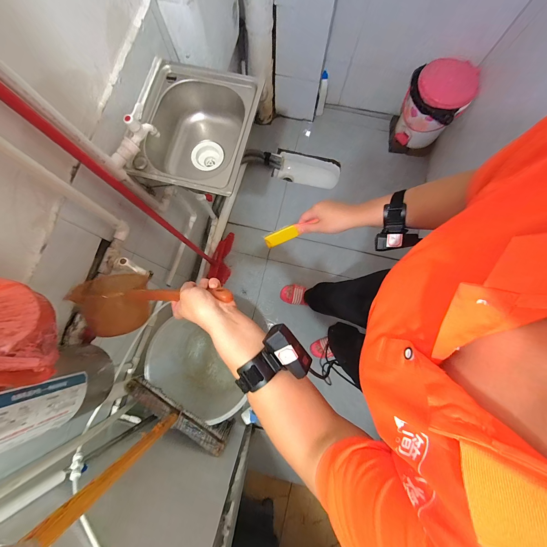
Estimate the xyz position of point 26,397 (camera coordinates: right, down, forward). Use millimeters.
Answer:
(-372, 186, 380)

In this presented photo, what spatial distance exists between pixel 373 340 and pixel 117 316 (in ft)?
1.71

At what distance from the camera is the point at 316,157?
156.8 centimetres

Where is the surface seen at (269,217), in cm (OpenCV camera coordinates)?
(-2.6, -34.7, 156.4)

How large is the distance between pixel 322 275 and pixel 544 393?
1.24 metres

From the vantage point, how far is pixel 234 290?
4.601 feet

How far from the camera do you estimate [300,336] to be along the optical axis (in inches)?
54.26

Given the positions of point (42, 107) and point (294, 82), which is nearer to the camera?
point (42, 107)

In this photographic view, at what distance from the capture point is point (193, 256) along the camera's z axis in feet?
4.26

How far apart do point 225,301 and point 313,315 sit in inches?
42.05

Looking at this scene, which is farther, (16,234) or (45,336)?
(16,234)

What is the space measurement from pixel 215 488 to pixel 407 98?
5.962 feet

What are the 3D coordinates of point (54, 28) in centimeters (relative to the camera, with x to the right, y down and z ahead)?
(-42.2, -47.3, 48.6)

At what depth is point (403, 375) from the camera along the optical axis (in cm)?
23.1

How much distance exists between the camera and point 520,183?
200mm

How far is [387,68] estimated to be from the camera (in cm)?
131.5

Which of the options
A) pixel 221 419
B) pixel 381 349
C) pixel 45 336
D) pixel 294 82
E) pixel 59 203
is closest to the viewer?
pixel 381 349

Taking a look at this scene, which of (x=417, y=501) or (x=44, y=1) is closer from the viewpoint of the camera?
(x=417, y=501)

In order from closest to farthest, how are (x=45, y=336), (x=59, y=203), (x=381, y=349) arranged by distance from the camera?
(x=381, y=349) → (x=45, y=336) → (x=59, y=203)

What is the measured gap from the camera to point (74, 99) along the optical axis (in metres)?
0.54

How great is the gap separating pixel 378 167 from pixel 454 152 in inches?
15.37

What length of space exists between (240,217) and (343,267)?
66.8cm

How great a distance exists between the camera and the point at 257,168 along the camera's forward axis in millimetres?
1489
